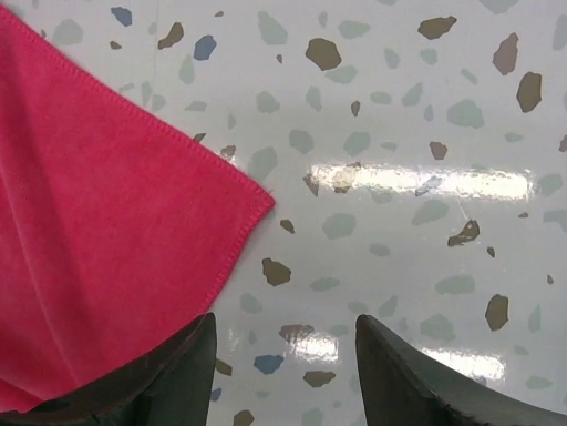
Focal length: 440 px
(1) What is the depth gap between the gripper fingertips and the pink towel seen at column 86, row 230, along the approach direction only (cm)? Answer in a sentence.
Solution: Along the gripper's pointing direction, the pink towel seen at column 86, row 230 lies ahead of the fingertips by 11.8 centimetres.
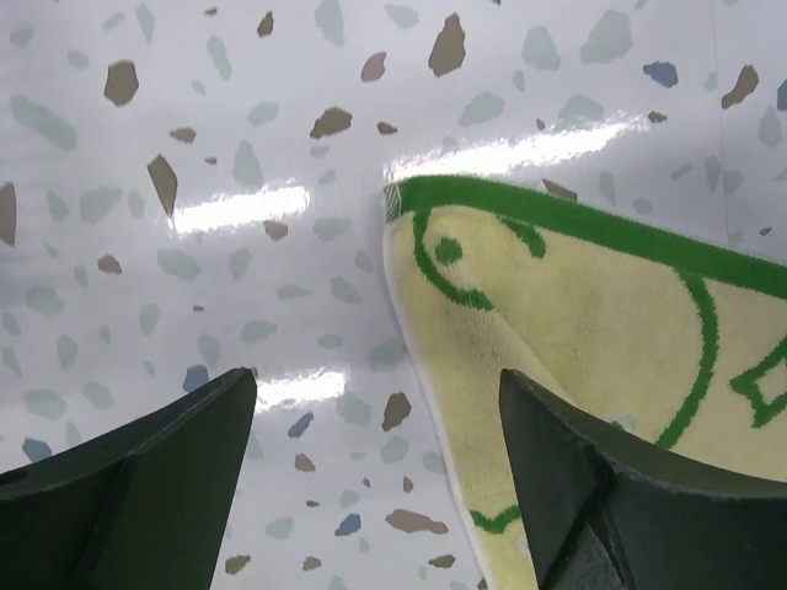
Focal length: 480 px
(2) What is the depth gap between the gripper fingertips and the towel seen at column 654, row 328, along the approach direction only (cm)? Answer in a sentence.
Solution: Along the gripper's pointing direction, the towel seen at column 654, row 328 lies ahead of the fingertips by 5.6 centimetres.
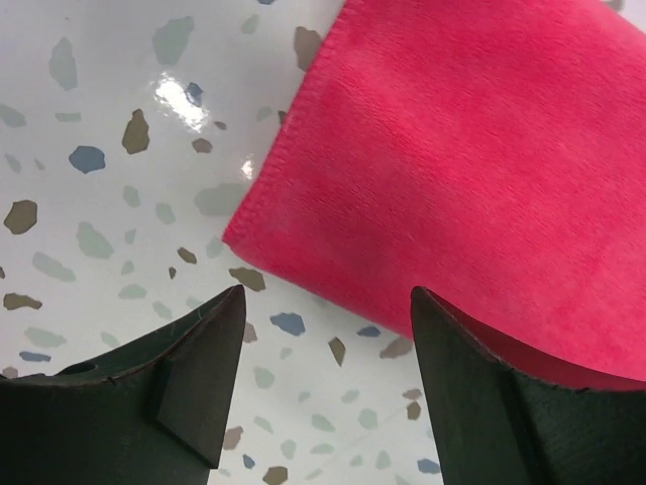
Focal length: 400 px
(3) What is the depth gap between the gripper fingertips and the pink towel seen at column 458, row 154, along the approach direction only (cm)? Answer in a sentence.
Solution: Along the gripper's pointing direction, the pink towel seen at column 458, row 154 lies ahead of the fingertips by 5.4 centimetres.
